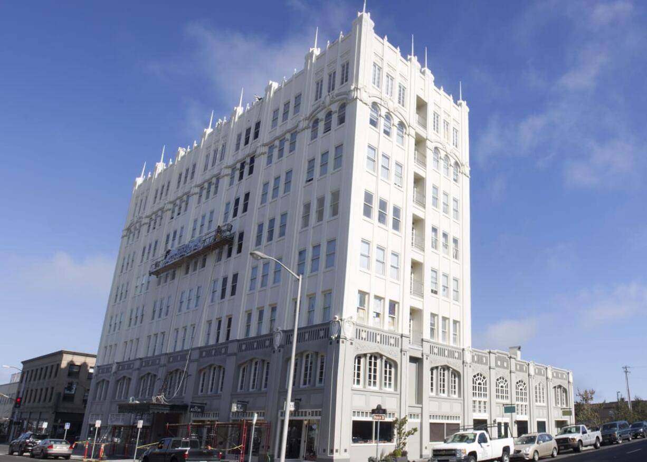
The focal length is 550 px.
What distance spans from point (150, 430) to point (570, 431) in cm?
3152

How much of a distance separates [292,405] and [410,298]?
50.0 ft

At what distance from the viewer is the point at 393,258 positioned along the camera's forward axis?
37906 millimetres

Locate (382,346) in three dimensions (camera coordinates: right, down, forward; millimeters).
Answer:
(3706, 7230, 34531)

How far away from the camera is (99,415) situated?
55031 mm

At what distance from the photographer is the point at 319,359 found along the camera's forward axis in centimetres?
3372

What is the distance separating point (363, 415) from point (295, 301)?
925 cm

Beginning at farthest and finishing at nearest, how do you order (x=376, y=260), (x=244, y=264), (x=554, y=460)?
(x=244, y=264), (x=376, y=260), (x=554, y=460)

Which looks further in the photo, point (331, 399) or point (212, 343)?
point (212, 343)

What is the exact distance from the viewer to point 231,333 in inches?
1638

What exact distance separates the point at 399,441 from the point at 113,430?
26.3 metres

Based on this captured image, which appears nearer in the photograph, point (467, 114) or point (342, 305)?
point (342, 305)

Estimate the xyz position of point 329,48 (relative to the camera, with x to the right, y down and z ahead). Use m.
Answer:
(0.44, -14.47, 43.78)

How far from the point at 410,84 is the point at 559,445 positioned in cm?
2842

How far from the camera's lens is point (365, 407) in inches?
1283

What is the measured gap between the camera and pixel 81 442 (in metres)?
45.2

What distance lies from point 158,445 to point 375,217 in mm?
19142

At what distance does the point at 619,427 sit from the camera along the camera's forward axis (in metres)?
43.7

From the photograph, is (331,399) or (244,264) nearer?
(331,399)

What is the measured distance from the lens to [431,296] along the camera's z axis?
4003 cm

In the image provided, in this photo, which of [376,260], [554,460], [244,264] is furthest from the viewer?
[244,264]

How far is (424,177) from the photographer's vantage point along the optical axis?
4300cm

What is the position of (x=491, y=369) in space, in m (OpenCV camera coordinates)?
(12.94, 10.67, 42.59)
